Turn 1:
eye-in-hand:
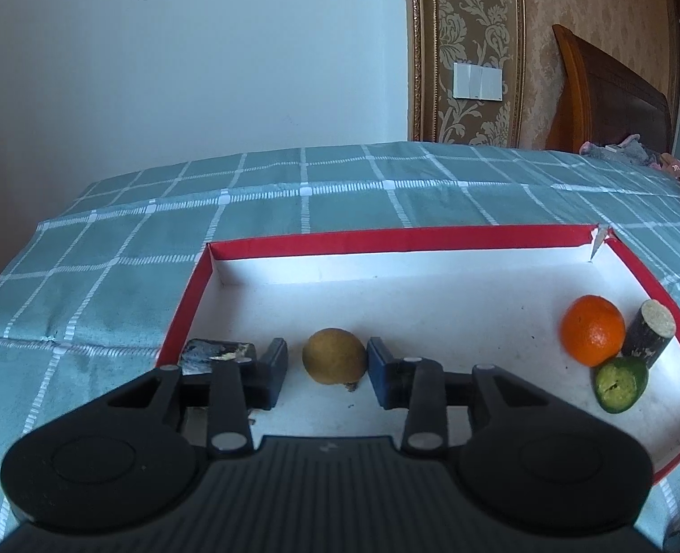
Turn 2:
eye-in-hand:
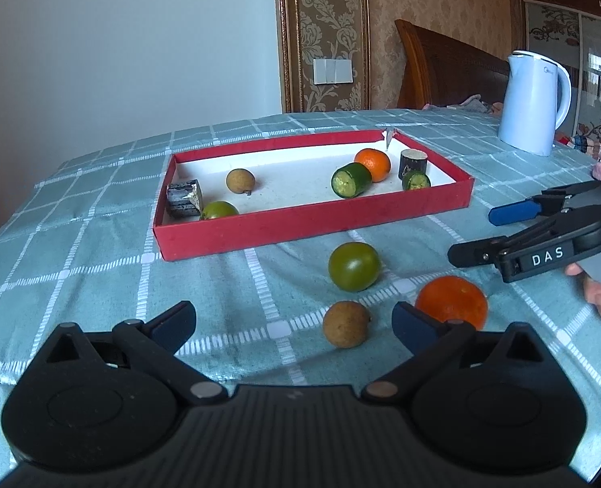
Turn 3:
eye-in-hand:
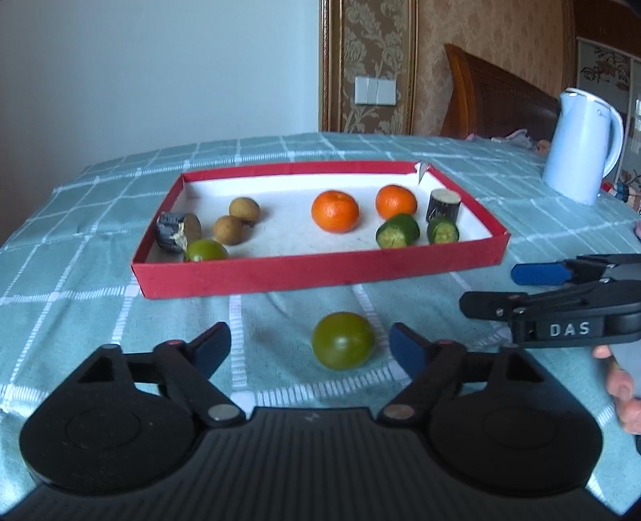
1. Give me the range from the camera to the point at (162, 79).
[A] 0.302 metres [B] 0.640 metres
B
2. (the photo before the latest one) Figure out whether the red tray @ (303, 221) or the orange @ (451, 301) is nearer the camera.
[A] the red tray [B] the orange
B
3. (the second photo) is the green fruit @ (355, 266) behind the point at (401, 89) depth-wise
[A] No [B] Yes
A
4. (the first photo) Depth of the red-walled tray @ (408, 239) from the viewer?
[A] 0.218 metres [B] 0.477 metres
A
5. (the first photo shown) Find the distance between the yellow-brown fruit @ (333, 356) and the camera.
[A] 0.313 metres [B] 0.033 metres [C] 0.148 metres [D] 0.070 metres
C
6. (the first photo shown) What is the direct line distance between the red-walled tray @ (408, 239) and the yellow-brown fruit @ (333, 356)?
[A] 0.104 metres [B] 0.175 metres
A
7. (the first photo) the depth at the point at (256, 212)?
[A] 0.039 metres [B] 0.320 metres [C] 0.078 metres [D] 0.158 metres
B
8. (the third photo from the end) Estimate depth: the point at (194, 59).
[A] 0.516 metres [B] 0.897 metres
A
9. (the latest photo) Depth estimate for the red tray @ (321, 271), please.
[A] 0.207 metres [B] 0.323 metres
A
